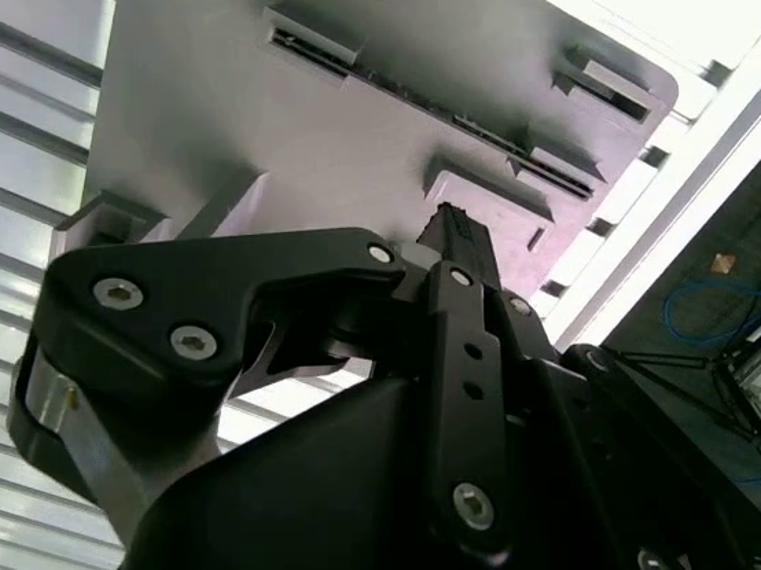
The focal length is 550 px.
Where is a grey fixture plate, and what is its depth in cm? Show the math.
Position in the image: (206, 99)
Edge pixels: (110, 50), (639, 149)
Size in the image = sqrt((639 - 110)^2 + (149 - 50)^2) = 538 px
Physical size ≈ 22.5 cm
Depth = focal length * physical size / size in the image = 550 * 22.5 / 538 = 23.0 cm
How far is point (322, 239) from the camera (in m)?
0.114
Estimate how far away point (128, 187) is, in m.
0.253
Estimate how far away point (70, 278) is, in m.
0.075
